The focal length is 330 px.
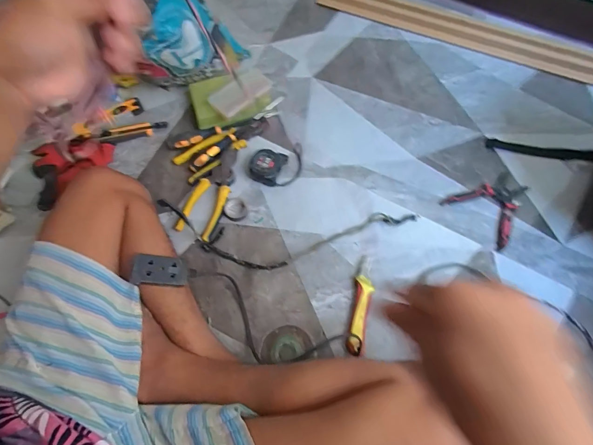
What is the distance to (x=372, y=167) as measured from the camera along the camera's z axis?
2.260ft

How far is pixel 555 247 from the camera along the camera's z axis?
60.3 cm

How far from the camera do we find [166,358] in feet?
1.561

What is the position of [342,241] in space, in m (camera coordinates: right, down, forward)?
(0.087, 0.036, 0.625)

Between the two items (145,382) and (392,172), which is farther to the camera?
(392,172)

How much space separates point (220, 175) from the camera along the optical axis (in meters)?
0.676

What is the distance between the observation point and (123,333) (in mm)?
474

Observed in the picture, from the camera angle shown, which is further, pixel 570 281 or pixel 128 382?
pixel 570 281

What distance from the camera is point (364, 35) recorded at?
869mm

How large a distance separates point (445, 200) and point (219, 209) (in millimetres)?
444

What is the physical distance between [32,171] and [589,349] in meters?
1.086

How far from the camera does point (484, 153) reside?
0.703 m

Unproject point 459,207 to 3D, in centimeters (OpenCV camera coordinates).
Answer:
(31.7, -2.9, 64.6)

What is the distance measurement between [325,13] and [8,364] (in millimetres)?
1001

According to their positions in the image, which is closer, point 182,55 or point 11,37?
point 11,37

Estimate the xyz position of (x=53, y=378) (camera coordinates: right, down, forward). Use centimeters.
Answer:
(-29.2, 18.8, 39.8)

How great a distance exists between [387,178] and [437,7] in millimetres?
589

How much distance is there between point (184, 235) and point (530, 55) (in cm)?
92.4

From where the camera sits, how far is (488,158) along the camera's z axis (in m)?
0.696

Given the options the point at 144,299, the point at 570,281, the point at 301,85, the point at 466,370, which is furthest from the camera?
the point at 301,85

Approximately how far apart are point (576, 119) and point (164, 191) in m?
0.912

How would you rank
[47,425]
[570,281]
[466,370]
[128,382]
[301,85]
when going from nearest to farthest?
[466,370] < [47,425] < [128,382] < [570,281] < [301,85]

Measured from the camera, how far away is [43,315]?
442mm
